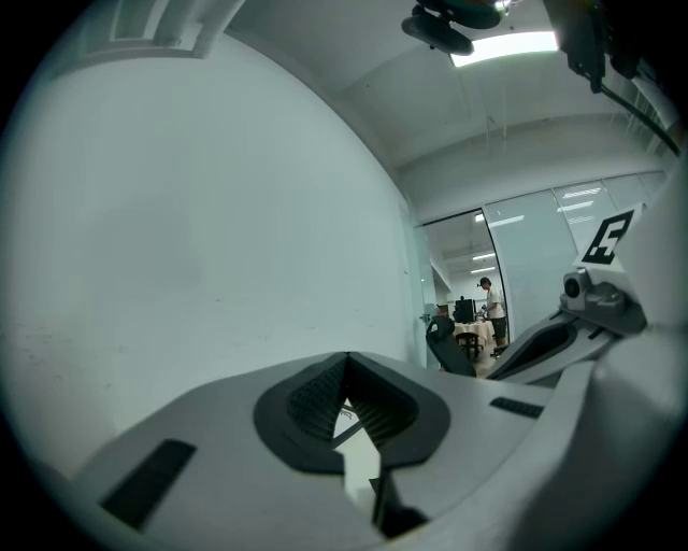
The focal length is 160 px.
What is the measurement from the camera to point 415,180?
7.158 ft

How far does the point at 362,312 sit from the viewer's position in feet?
2.420

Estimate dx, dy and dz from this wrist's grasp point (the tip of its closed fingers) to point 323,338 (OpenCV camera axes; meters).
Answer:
(-0.085, 0.164, 0.420)

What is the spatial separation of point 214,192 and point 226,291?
0.844 ft

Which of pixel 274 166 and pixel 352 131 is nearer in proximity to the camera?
pixel 274 166

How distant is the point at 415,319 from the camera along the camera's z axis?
4.283 feet

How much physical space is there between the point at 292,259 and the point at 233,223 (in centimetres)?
20.1

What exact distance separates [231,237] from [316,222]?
323mm

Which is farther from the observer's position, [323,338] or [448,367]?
[448,367]

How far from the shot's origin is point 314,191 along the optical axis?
620mm

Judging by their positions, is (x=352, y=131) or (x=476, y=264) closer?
(x=352, y=131)

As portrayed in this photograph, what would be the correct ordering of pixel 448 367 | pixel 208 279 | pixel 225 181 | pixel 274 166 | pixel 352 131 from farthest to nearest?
pixel 352 131 > pixel 448 367 > pixel 274 166 > pixel 225 181 > pixel 208 279

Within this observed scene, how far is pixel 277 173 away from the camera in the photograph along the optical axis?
19.19 inches

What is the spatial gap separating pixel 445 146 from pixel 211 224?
2878 mm

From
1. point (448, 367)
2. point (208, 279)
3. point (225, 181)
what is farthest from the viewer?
point (448, 367)

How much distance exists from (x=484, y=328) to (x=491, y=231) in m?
1.612

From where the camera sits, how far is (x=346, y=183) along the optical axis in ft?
2.718

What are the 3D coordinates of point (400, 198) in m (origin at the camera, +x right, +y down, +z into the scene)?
(0.621, -0.868, 1.691)

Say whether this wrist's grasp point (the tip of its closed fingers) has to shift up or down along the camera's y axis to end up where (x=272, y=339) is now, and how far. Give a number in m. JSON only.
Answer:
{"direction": "down", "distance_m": 0.120}

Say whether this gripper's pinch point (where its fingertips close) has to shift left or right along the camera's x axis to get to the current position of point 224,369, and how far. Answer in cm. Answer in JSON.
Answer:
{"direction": "left", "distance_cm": 28.1}

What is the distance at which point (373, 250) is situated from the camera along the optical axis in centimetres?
92.9

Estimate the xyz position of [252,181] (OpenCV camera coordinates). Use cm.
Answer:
(-28.2, -28.3, 41.1)

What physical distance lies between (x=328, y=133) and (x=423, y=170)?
200.4cm

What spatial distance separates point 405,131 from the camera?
170.4cm

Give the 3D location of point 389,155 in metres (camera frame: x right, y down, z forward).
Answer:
(0.668, -1.814, 2.094)

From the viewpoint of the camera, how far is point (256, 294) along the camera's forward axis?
0.387 m

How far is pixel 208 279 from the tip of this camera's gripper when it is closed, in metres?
0.370
